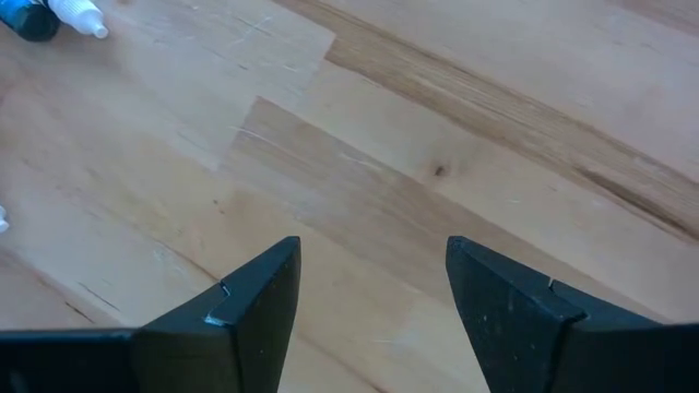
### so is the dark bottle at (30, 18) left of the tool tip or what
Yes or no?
yes

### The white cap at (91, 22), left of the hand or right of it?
left

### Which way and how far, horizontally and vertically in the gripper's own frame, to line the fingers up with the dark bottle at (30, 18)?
left: 16.4 cm, then up: 7.6 cm

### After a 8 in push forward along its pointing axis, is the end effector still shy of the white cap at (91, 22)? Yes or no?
no

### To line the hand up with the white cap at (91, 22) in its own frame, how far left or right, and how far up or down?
left: 13.4 cm, then up: 7.5 cm

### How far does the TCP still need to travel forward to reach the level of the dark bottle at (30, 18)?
approx. 9.4 cm

